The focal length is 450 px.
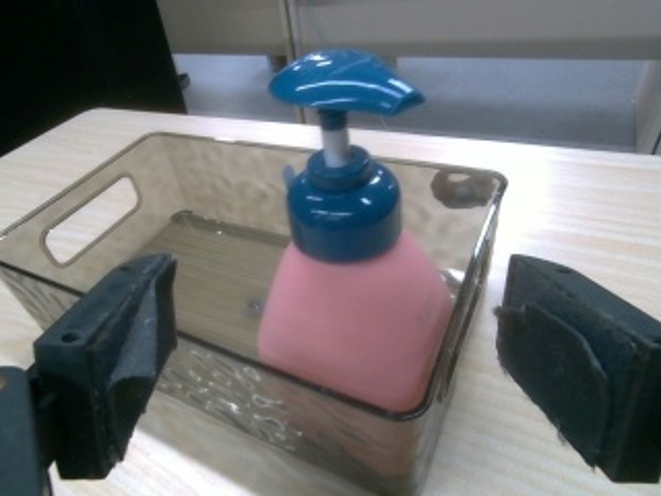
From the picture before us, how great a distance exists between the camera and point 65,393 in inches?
2.44

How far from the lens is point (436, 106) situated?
6.461 ft

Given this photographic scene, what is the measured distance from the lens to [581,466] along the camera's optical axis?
202 millimetres

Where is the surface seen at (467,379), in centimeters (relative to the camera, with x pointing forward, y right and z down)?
(23.9, 7.1, 6.8)

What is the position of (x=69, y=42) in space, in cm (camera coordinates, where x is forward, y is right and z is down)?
(110.6, -67.7, -53.3)

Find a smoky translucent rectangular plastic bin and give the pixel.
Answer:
(96,211)

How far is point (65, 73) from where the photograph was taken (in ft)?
3.623

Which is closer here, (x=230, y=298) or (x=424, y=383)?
(x=424, y=383)

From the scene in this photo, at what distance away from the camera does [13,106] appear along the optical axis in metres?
0.985

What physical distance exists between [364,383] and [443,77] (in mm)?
2268

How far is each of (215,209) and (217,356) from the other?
215mm

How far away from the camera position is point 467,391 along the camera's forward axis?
23.4 cm

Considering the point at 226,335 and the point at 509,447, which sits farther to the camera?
the point at 226,335

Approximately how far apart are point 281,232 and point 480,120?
66.11 inches

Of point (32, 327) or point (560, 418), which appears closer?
point (560, 418)

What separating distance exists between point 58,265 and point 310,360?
8.77 inches

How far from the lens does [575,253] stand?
0.986ft

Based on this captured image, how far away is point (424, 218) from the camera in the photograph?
284 mm
